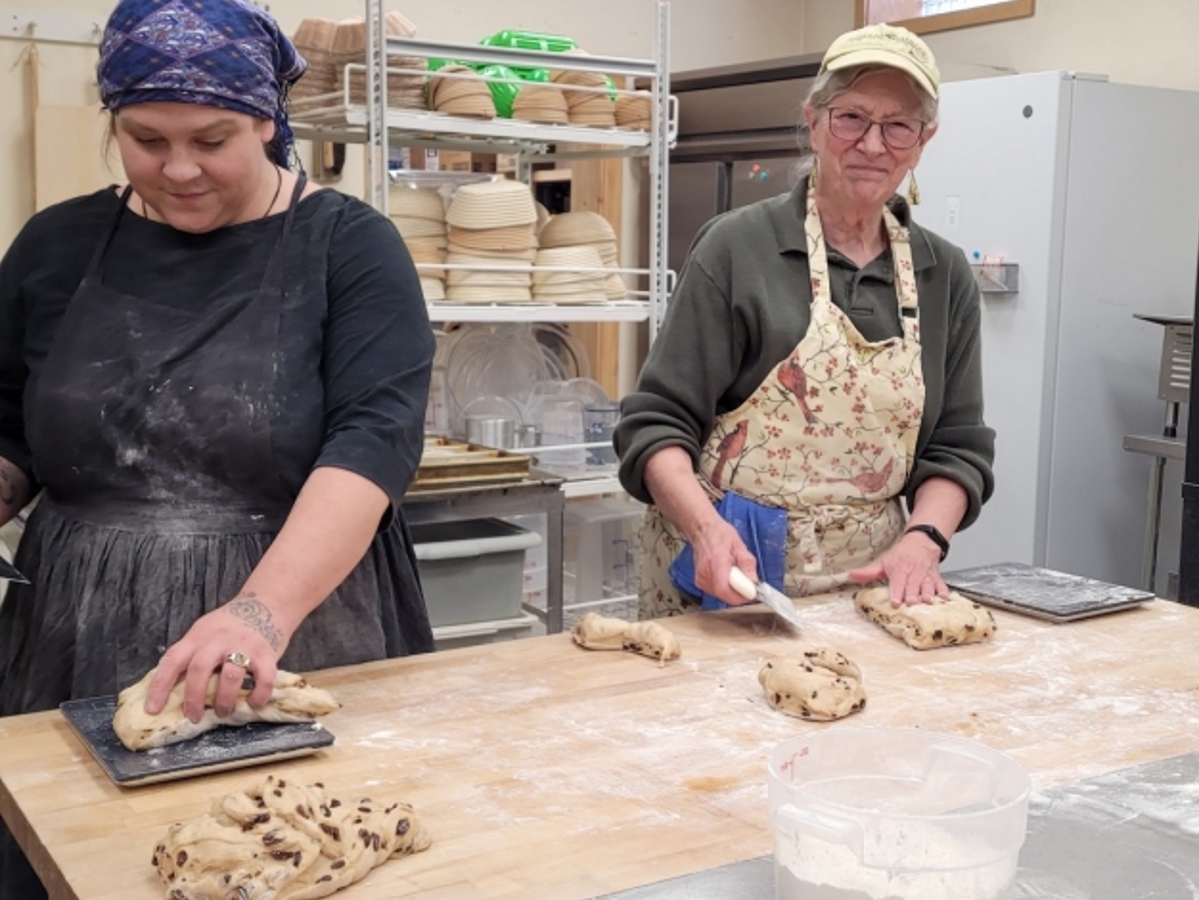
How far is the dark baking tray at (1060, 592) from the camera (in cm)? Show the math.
Opposite edges: (945, 571), (1124, 610)
Physical size ~ 26.5 cm
Size in the image = sqrt((1124 - 945)**2 + (610 - 571)**2) = 183 px
Focal length ~ 1310 px
Depth = focal length * physical size / size in the image = 1310 * 26.5 / 183 = 189.7 cm
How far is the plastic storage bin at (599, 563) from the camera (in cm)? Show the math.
Opposite edges: (607, 496), (602, 611)
Physical size ~ 36.9 cm
Size in the image = sqrt((607 - 602)**2 + (611 - 496)**2) = 115 px
Depth = focal length * physical size / size in the image = 1310 * 36.9 / 115 = 420.3 cm
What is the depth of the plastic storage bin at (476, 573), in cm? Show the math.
Opposite edges: (411, 538), (541, 539)
Physical size ~ 33.9 cm
Size in the image = sqrt((541 - 411)**2 + (539 - 538)**2) = 130 px
Depth = focal length * physical size / size in the image = 1310 * 33.9 / 130 = 341.6 cm
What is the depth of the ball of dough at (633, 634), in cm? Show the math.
Opposite edges: (571, 629), (680, 647)
Physical size ~ 13.8 cm
Size in the image = sqrt((680 - 571)**2 + (647 - 629)**2) = 110 px
Depth = focal length * physical size / size in the image = 1310 * 13.8 / 110 = 164.3 cm
